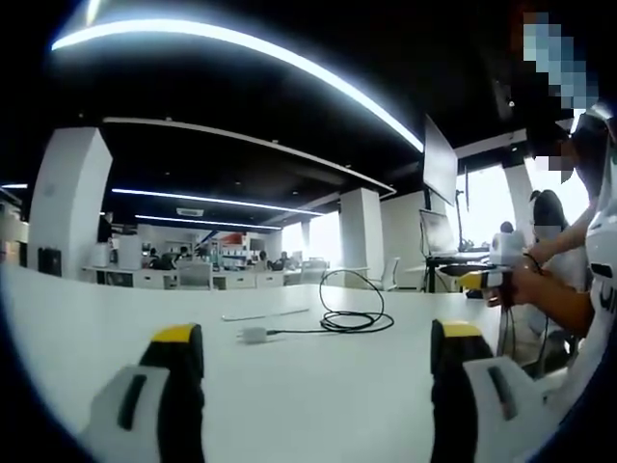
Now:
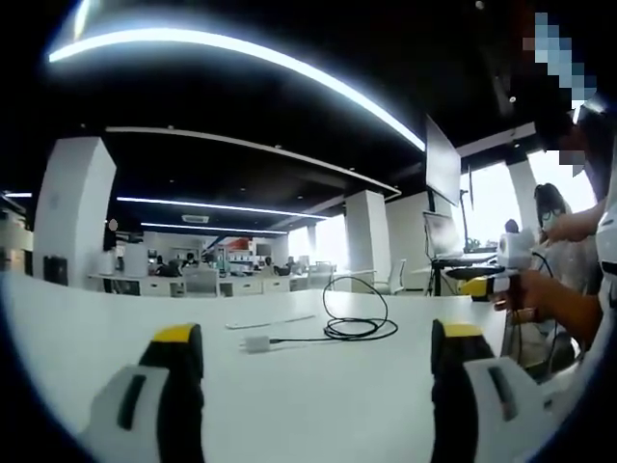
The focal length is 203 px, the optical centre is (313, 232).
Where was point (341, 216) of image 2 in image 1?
[336, 213]
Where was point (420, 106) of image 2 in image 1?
[419, 106]
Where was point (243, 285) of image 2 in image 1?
[236, 279]
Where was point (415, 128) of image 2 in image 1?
[414, 128]
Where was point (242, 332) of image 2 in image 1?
[239, 323]
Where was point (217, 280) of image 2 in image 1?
[210, 273]
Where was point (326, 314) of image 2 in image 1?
[322, 307]
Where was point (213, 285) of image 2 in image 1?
[206, 278]
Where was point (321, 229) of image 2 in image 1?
[315, 225]
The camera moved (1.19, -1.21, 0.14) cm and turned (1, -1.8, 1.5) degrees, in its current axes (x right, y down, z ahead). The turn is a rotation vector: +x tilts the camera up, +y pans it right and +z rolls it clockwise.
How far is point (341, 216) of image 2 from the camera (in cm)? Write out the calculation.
Same point in image 1: (336, 213)
Lens distortion: small
Without the rotation = (336, 213) rotated by (-1, 1.8, -1.5) degrees = (342, 216)
Disparity in x = 342 − 341 = 1 px, too small to triangulate
Depth ≈ 705.9 cm
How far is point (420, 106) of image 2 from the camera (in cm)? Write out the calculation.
Same point in image 1: (419, 106)
Lens distortion: too large to triangulate
Depth ≈ 238.7 cm
